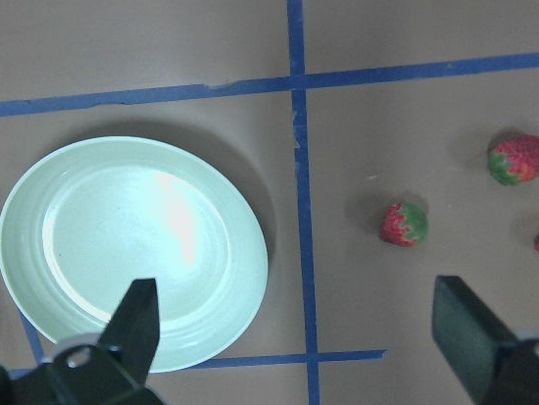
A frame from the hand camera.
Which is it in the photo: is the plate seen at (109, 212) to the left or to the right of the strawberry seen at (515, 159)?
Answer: Left.
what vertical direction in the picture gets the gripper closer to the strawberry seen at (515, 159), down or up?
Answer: Up.
